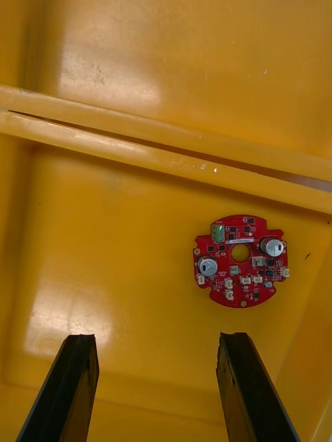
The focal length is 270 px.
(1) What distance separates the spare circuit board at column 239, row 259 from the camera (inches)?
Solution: 10.5 inches
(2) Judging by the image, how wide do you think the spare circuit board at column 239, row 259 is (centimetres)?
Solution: 9.1 centimetres
